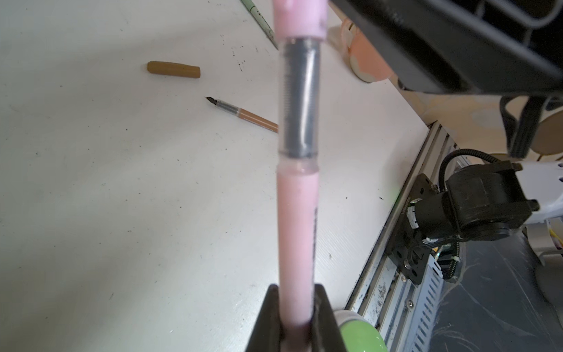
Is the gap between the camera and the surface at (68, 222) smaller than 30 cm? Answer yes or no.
yes
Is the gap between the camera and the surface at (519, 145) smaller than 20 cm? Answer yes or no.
yes
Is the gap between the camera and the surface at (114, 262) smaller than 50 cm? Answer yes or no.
yes
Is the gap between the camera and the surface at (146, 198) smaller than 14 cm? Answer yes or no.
no
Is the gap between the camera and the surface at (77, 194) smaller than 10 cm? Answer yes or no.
no
